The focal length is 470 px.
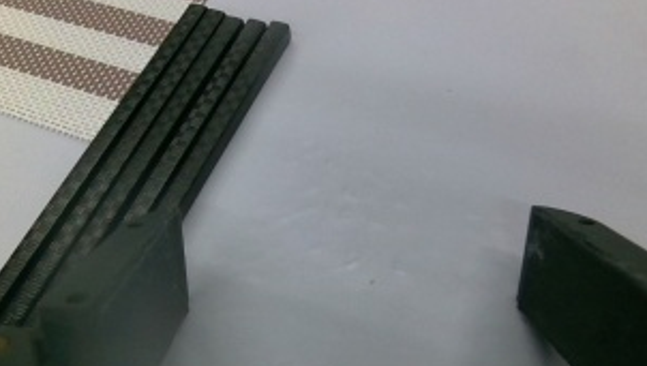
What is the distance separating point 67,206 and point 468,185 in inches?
3.86

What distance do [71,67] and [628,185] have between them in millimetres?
157

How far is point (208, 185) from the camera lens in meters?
0.117

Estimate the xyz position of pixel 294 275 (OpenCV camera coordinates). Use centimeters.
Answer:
(-0.7, 2.1, 10.5)

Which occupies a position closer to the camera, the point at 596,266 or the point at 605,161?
the point at 596,266

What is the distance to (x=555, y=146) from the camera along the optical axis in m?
0.125

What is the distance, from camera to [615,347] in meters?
0.067

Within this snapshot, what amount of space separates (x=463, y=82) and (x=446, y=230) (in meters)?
0.048

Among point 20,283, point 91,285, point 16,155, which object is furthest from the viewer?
point 16,155

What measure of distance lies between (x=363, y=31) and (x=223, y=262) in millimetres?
84

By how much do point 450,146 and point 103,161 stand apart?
0.294 feet

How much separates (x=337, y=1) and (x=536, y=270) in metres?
0.107

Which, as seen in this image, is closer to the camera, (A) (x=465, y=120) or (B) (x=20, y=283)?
(B) (x=20, y=283)

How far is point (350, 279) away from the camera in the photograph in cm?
10.5

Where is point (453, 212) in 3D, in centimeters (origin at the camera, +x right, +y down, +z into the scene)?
(3.2, 0.7, 11.4)

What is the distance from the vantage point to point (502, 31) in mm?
147

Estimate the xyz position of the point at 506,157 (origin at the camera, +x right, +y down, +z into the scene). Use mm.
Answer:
(48, -7, 123)

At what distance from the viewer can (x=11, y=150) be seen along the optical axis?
12.2 cm

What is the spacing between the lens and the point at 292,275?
0.105m

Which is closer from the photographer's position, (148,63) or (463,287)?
(463,287)

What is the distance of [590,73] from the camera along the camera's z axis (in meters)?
0.139

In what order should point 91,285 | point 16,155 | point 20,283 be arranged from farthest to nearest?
point 16,155 > point 20,283 > point 91,285

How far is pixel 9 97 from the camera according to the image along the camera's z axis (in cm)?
13.1
